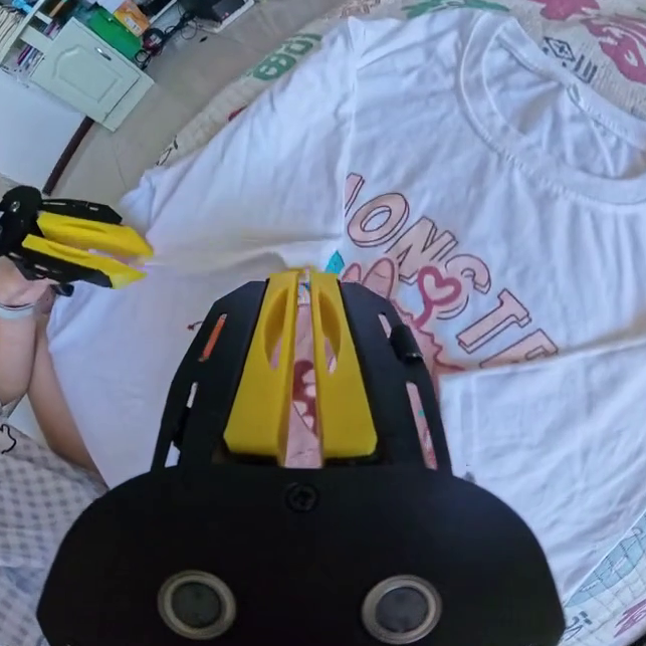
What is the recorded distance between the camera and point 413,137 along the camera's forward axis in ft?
0.534

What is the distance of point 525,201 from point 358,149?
11.8 cm

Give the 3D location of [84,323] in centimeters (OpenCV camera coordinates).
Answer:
(-26.4, 1.0, 24.8)

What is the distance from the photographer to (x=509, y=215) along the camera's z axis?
139 millimetres

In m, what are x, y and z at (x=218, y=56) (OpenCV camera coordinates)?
(-0.497, -1.260, 0.902)

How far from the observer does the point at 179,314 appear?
0.215 m

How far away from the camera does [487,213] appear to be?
14.4 cm

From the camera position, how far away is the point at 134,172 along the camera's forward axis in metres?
1.024

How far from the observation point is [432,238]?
6.06 inches

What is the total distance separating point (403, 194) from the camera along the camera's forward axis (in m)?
0.162

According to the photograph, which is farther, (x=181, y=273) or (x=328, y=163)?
(x=181, y=273)

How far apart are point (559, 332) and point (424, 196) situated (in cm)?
11.3

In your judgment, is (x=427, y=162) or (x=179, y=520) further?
(x=427, y=162)

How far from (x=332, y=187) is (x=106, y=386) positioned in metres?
0.289

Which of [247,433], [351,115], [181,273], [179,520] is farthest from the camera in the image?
[181,273]

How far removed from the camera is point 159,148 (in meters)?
0.975

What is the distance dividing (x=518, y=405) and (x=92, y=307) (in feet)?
1.218

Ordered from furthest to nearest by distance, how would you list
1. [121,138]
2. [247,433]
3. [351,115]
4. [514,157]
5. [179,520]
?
[121,138]
[351,115]
[514,157]
[247,433]
[179,520]

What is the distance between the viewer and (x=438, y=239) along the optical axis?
153mm

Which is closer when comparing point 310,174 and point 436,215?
point 436,215

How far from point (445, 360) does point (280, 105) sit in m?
0.219

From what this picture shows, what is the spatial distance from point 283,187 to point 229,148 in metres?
0.064

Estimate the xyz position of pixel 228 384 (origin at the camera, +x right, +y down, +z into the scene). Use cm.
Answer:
(-2.5, 1.7, 7.3)
